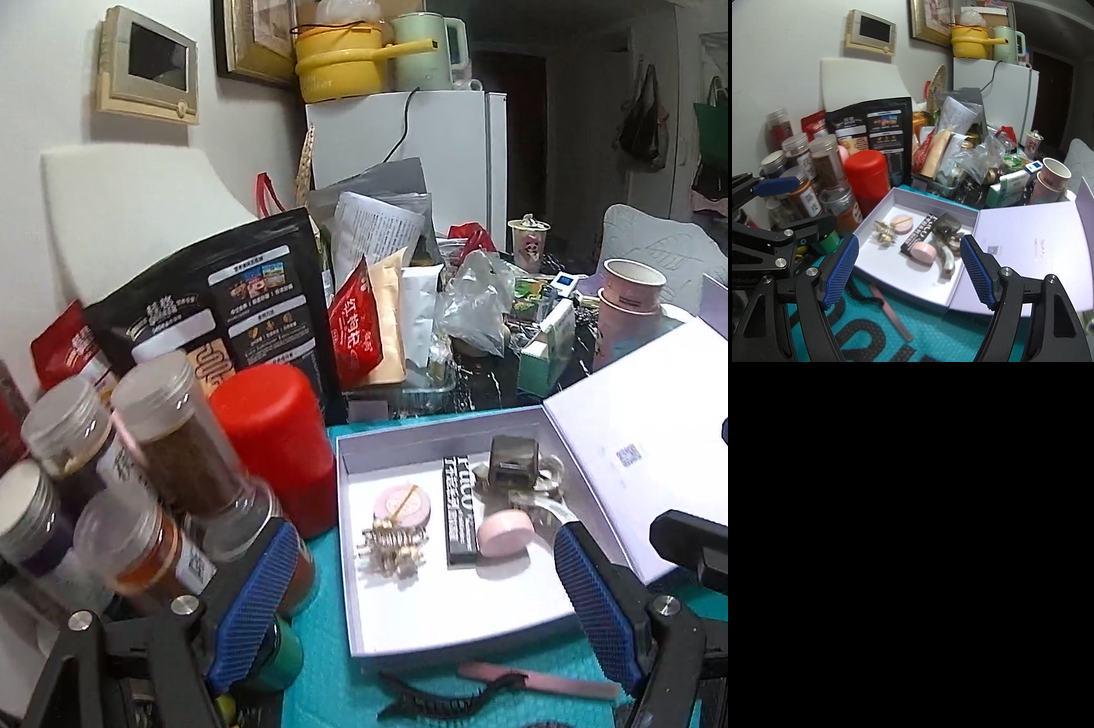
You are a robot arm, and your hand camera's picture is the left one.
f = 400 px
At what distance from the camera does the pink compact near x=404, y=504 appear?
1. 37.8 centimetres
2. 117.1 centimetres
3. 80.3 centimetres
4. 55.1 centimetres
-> 1.
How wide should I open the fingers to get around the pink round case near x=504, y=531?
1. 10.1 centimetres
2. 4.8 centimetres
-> 2.
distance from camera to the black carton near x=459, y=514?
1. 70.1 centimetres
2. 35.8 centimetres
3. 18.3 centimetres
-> 2.
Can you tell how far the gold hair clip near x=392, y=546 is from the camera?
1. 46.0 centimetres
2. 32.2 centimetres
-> 2.
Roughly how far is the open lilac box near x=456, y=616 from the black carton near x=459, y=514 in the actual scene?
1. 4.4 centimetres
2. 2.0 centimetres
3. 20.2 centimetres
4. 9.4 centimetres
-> 4.
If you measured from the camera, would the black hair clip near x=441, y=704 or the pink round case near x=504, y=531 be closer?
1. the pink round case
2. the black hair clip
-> 2.
